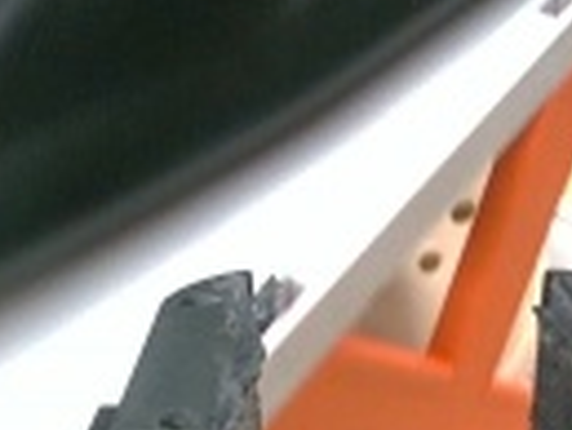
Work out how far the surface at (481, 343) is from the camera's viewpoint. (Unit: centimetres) roughly 20.2 centimetres
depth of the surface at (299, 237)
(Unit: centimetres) roughly 14.5 centimetres
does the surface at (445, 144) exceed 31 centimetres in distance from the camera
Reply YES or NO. NO
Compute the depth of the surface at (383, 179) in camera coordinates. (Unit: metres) roughly 0.152 metres
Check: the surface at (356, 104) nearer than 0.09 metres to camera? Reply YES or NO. NO
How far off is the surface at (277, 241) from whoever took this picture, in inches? roughly 5.7 inches
